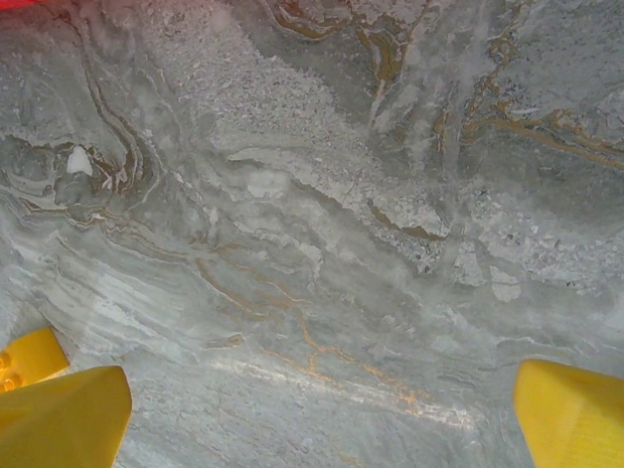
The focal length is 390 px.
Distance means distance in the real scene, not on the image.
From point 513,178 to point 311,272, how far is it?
0.104 m

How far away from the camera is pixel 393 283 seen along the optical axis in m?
0.189

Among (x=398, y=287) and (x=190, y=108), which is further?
(x=190, y=108)

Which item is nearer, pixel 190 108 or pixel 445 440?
pixel 445 440

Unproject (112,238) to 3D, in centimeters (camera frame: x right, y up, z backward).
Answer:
(-12.5, -0.3, -24.6)

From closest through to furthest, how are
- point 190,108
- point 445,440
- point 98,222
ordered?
point 445,440 → point 190,108 → point 98,222

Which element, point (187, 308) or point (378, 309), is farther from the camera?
point (187, 308)

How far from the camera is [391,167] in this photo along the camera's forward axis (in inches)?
7.33

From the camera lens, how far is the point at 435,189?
0.180 m

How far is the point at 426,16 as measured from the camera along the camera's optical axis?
0.580 ft

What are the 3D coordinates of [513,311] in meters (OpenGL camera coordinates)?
(0.090, -0.034, -0.172)

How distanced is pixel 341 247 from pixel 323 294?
26 mm

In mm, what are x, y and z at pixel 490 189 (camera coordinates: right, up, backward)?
(79, 20, -172)

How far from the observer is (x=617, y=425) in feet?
0.205

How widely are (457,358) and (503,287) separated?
40 mm

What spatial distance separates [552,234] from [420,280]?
0.195ft

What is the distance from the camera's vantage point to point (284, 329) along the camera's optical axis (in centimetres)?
21.0

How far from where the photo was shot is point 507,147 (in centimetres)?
16.9

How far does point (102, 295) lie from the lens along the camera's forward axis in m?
0.251

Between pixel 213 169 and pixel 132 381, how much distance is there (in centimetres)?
14.5

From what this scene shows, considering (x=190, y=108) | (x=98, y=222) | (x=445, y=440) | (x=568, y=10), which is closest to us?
(x=568, y=10)

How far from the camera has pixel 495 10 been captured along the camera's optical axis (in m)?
0.167

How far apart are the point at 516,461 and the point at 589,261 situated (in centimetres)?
9.6
